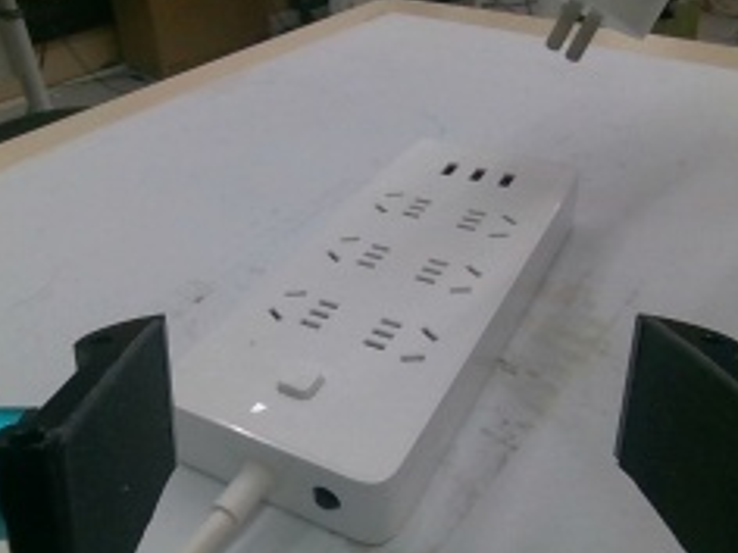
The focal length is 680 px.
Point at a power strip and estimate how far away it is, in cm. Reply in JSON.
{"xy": [326, 388], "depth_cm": 21.5}
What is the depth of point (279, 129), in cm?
44.8
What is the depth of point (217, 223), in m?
0.357
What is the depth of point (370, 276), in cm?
26.1
